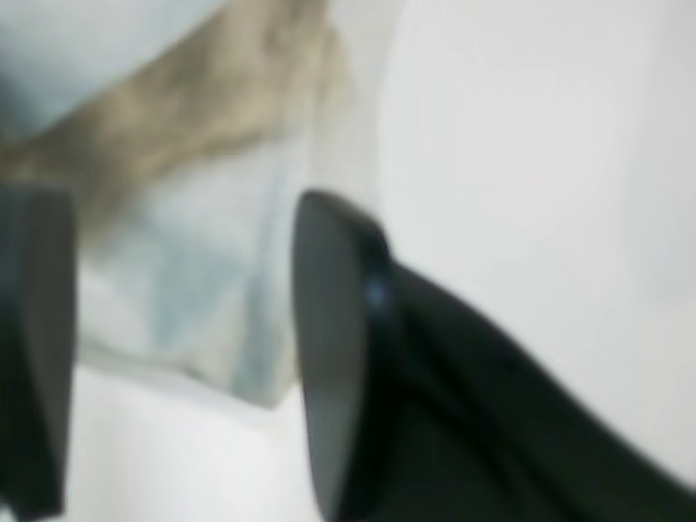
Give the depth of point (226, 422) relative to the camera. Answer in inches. around 6.9in
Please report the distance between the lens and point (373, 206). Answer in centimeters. around 18.9cm
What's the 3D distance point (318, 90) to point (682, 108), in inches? around 4.4in
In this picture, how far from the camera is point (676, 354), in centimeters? around 25.1cm
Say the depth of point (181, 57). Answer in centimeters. around 16.1cm
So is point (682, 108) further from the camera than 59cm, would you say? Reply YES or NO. NO
